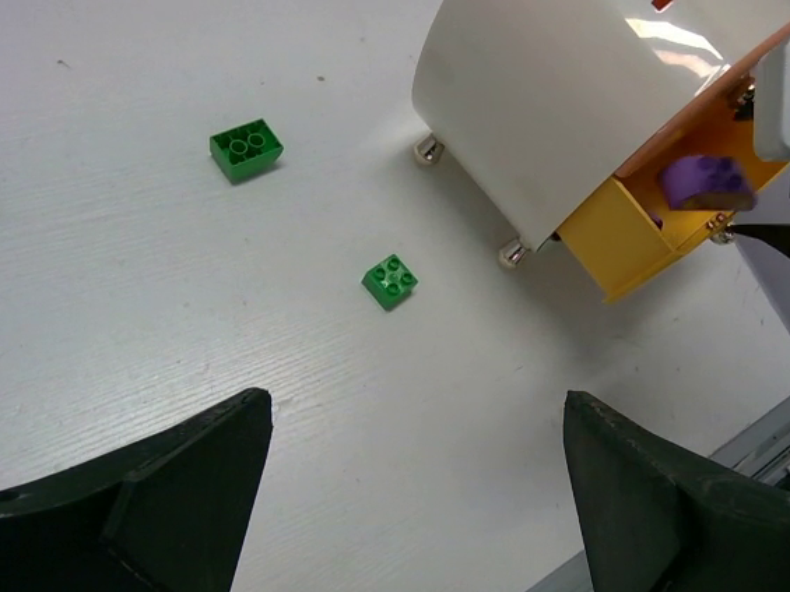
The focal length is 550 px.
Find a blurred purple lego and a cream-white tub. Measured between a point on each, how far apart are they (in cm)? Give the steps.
Blurred purple lego: at (704, 182), depth ≈ 35.1 cm
Cream-white tub: at (557, 97), depth ≈ 35.5 cm
Difference in the image plane ≈ 11.0 cm
Depth difference = 35.5 − 35.1 = 0.4 cm
Distance = √(difference in the image plane² + depth difference²) = √(11.0² + 0.4²) = 11.0 cm
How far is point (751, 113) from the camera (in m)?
0.360
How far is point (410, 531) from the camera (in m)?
0.405
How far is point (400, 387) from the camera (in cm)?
43.9
